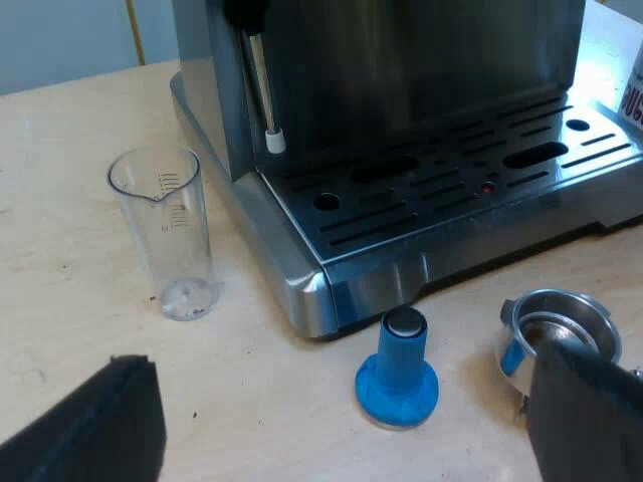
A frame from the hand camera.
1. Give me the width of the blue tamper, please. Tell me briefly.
4.5 centimetres, roughly.
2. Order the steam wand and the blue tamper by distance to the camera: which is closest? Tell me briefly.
Closer: the blue tamper
